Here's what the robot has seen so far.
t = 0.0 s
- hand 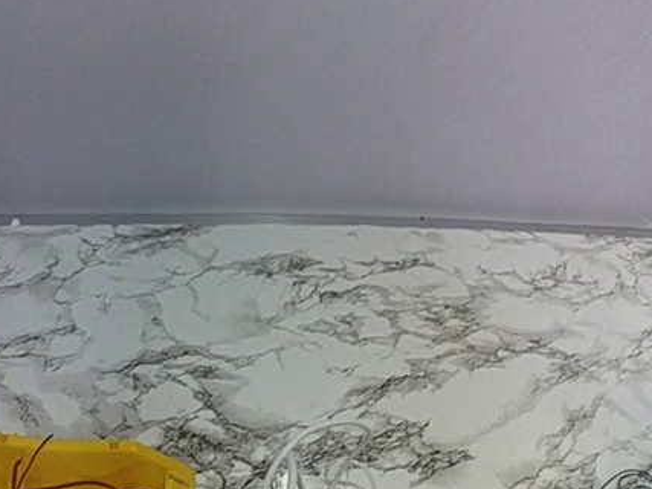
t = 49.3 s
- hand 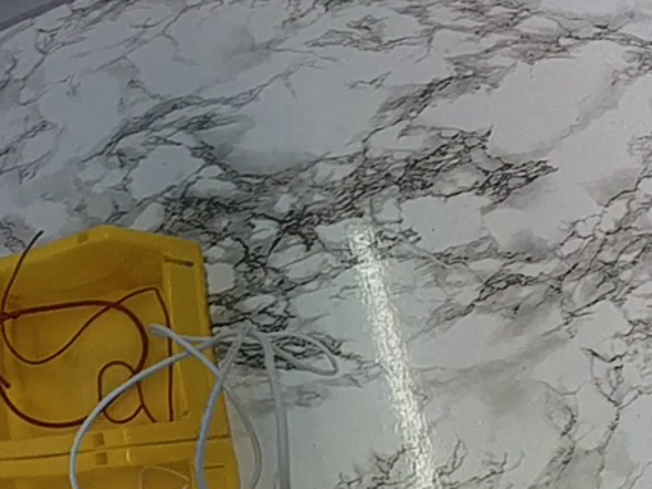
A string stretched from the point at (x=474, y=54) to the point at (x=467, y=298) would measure 20.7 centimetres.
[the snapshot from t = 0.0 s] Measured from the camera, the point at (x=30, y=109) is 49.3 centimetres away.
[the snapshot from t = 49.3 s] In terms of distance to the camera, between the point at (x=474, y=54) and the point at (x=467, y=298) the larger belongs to the point at (x=474, y=54).
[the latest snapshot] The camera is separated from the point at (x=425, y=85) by 38.7 centimetres.
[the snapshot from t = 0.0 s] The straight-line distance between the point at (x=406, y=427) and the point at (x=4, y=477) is 35.9 centimetres.
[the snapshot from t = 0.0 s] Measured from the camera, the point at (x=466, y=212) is 71.5 centimetres away.
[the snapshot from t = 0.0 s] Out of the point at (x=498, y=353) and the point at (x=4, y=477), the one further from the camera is the point at (x=498, y=353).
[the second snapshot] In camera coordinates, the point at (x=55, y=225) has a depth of 35.8 centimetres.
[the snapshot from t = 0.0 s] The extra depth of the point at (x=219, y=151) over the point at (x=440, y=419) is 10.9 centimetres.
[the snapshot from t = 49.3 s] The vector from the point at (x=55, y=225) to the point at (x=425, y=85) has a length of 30.6 centimetres.
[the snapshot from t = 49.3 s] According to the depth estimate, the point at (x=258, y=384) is 31.1 centimetres from the camera.
